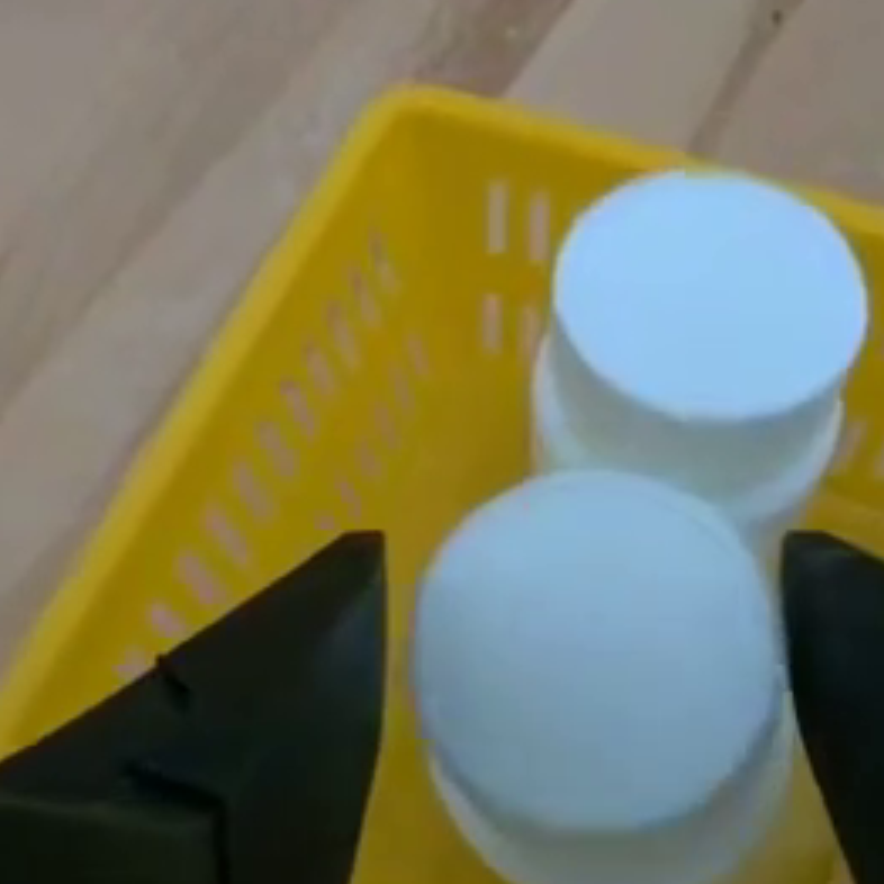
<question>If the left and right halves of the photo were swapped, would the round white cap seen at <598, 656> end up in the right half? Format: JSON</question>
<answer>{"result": "no"}</answer>
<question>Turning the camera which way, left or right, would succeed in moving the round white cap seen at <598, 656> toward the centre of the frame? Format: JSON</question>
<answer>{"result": "right"}</answer>
